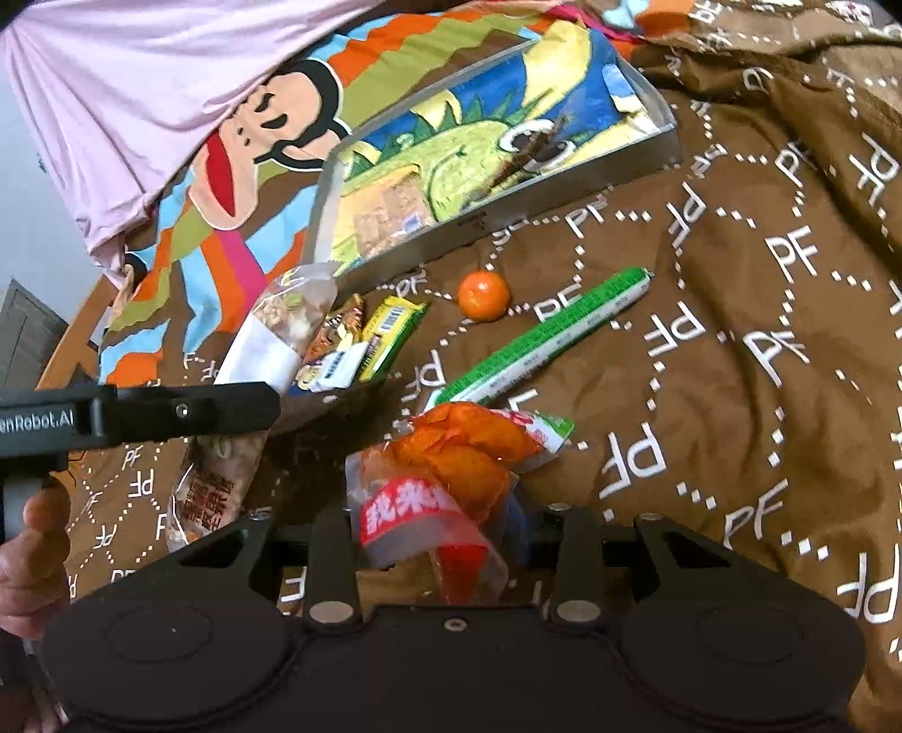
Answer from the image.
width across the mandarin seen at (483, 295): 0.03 m
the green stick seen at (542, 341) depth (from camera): 0.21 m
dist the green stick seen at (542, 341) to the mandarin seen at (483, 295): 0.07 m
